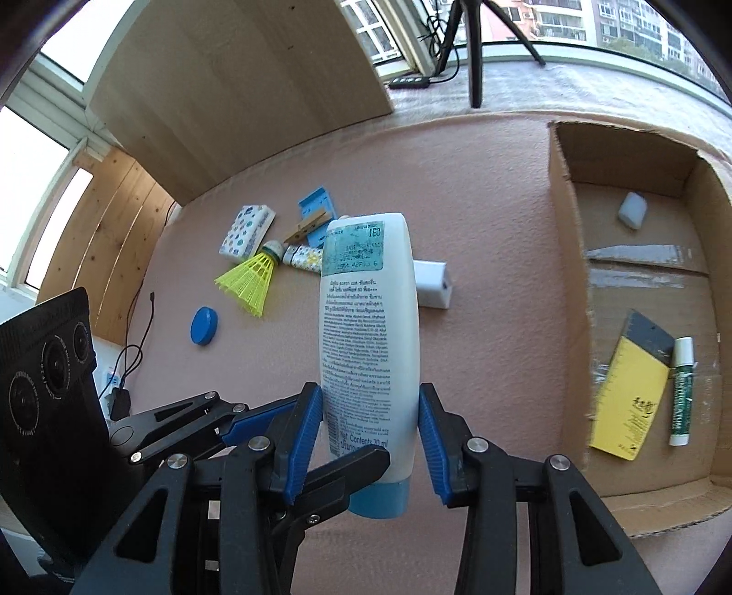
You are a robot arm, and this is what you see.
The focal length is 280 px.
Query: If tape were laid horizontally from the left edge of the picture, which would it reach only using more tape, the bottle at (371, 321) or the blue lid?
Result: the bottle
Query: After trading the spots of the bottle at (371, 321) and the blue lid, which way would the bottle at (371, 321) have moved in the picture, left or right?
Result: left
